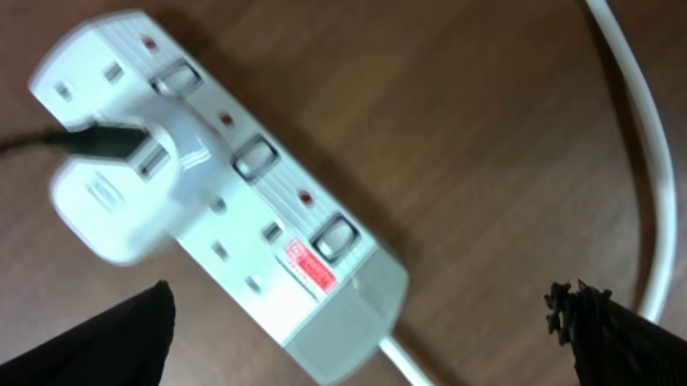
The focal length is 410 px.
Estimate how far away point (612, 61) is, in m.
0.221
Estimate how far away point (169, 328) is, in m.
0.093
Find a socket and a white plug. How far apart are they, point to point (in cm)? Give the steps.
Socket: pixel (245, 205), depth: about 19.4 cm
White plug: pixel (121, 188), depth: about 16.2 cm
Gap across the image: about 4.1 cm
Depth gap = 19.4 - 16.2 = 3.2 cm
Total distance = sqrt(gap across the image^2 + depth gap^2) = sqrt(4.1^2 + 3.2^2) = 5.2 cm
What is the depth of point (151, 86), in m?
0.196
